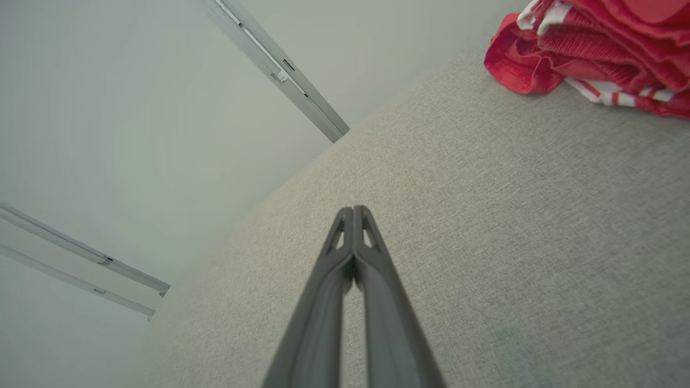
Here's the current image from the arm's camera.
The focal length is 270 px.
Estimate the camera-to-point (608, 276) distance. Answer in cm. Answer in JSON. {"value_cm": 13.0}
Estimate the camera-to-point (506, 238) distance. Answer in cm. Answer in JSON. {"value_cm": 17.2}
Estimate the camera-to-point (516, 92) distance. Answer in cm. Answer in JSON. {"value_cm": 24.2}
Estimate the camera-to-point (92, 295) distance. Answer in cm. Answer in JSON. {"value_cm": 94.1}
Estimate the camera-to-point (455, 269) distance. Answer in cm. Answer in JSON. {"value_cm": 18.3}
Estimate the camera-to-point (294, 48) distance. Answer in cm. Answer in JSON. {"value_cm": 68.3}
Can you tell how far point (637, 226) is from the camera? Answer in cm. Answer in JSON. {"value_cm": 13.2}
